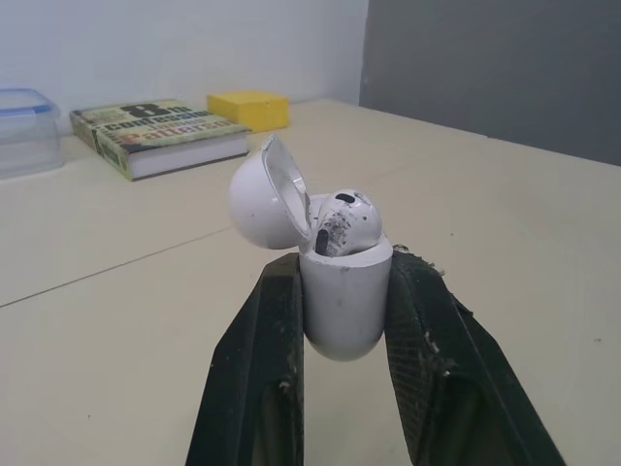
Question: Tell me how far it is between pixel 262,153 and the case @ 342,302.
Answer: It's about 0.034m.

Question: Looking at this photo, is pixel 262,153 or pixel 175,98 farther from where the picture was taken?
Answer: The farther one is pixel 175,98.

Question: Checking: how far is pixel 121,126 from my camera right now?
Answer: Its depth is about 0.490m.

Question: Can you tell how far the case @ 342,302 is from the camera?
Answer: The case @ 342,302 sits about 0.076m away.

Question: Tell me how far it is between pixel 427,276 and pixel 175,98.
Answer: My estimate is 0.672m.

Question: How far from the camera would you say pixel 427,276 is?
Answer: Estimated at 0.075m.

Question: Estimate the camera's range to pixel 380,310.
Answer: Roughly 0.081m from the viewpoint.

